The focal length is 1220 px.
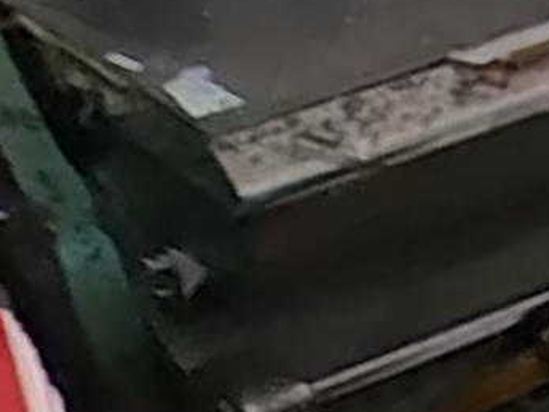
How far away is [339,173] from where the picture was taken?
0.621 meters

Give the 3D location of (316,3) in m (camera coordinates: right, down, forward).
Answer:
(0.032, -0.149, 0.913)

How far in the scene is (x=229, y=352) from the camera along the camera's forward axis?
0.835 m

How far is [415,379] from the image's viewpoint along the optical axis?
77.7 centimetres

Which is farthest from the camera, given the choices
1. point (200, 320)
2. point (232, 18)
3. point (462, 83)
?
point (232, 18)

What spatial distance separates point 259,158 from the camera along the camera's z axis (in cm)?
61.8

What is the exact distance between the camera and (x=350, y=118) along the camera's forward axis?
0.638 m

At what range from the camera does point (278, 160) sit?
0.619m

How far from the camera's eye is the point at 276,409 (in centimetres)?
72.9

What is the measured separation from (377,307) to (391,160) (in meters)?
0.273

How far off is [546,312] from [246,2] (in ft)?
1.085

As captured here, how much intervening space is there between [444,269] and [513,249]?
5.6 cm

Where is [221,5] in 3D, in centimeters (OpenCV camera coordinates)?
(-4.0, -15.0, 92.7)

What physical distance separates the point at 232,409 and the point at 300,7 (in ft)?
1.083

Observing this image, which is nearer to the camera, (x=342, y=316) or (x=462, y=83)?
(x=462, y=83)

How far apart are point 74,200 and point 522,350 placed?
0.336 meters

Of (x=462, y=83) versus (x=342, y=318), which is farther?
(x=342, y=318)

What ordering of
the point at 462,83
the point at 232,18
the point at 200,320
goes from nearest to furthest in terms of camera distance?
the point at 462,83 < the point at 200,320 < the point at 232,18

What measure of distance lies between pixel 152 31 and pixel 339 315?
311 millimetres

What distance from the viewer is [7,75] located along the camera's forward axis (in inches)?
38.38

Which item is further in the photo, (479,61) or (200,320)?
(200,320)

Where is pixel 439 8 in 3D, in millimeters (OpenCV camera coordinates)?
(115, -137, 852)

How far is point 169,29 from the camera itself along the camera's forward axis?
101.7 cm
